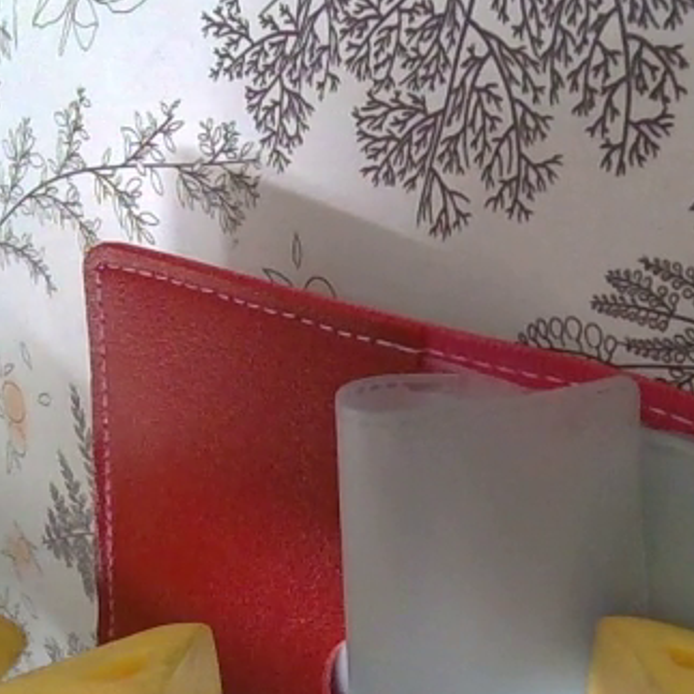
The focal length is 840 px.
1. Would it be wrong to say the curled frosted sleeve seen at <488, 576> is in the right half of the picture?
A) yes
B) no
B) no
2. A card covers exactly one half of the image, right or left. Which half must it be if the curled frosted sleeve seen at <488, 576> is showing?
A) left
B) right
A) left
